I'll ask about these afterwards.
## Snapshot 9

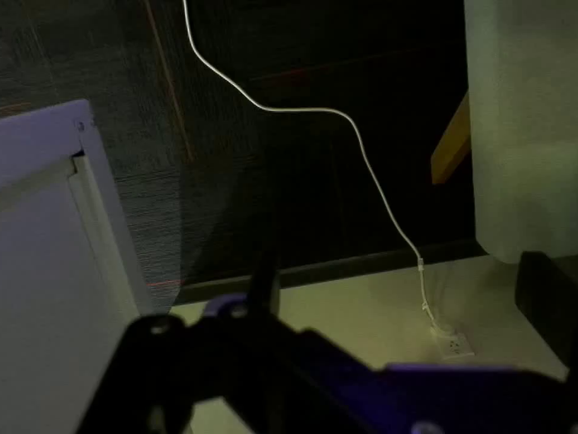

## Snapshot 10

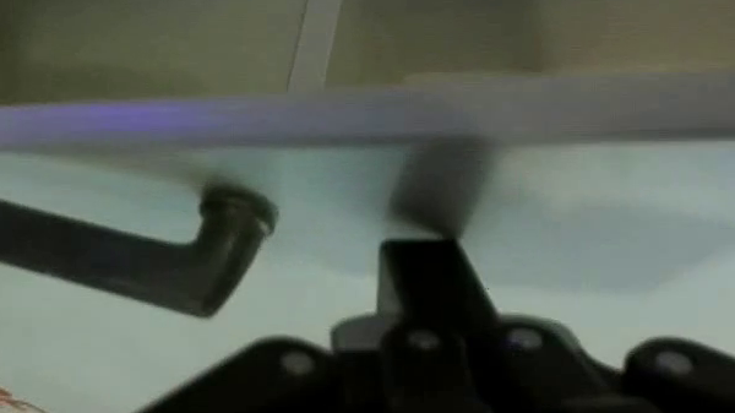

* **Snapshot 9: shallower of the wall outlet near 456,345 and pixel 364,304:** The wall outlet near 456,345.
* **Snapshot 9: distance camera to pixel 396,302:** 119 centimeters.
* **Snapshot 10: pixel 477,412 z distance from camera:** 10 centimeters.
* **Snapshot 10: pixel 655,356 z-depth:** 13 centimeters.
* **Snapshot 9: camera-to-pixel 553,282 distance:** 13 centimeters.
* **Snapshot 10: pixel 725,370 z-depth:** 13 centimeters.
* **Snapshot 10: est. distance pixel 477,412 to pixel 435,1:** 99 centimeters.
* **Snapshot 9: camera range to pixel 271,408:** 10 centimeters.
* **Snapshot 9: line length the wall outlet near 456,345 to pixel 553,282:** 94 centimeters.
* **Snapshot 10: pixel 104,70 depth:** 117 centimeters.
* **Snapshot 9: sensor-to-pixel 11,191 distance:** 28 centimeters.
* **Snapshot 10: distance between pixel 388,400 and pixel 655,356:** 4 centimeters.
